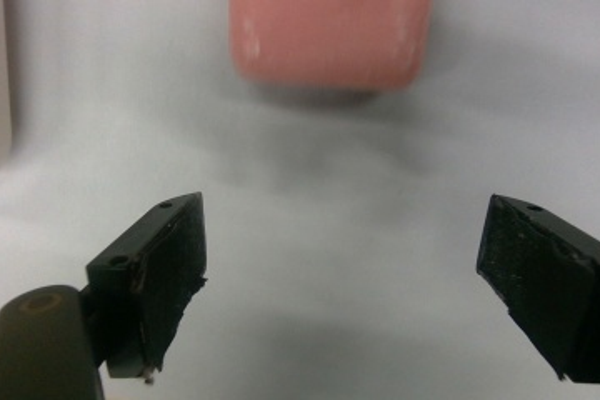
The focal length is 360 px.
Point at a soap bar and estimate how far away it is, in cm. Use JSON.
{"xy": [330, 42], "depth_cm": 9.3}
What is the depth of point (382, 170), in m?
0.136
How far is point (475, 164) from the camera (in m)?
0.136
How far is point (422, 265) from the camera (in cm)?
15.1
